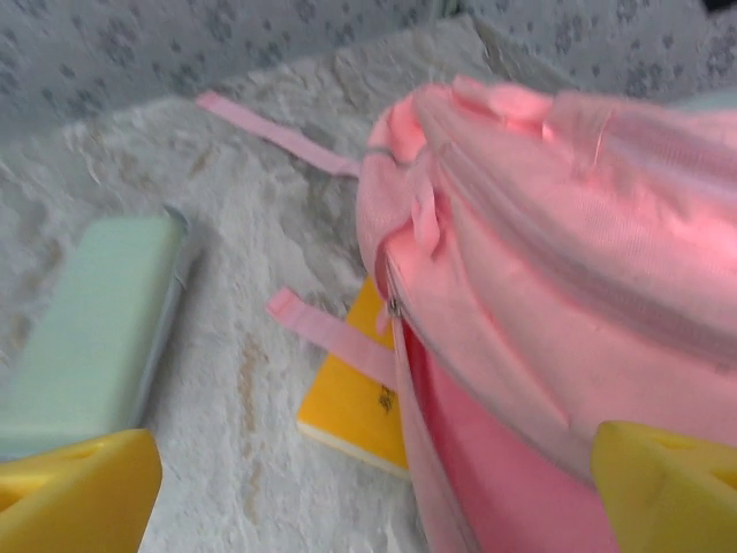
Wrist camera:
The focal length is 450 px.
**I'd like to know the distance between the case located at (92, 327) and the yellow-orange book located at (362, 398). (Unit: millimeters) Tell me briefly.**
I'd say 172 millimetres.

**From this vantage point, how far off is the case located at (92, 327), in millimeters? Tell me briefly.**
Around 273 millimetres.

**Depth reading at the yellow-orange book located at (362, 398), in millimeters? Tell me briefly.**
Approximately 291 millimetres.

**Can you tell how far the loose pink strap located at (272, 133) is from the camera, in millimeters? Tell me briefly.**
458 millimetres or so.

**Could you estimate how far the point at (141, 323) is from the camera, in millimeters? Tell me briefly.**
Estimated at 280 millimetres.

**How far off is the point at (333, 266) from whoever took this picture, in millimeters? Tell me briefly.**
Looks like 369 millimetres.

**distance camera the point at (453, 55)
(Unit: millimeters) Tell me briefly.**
Approximately 572 millimetres.

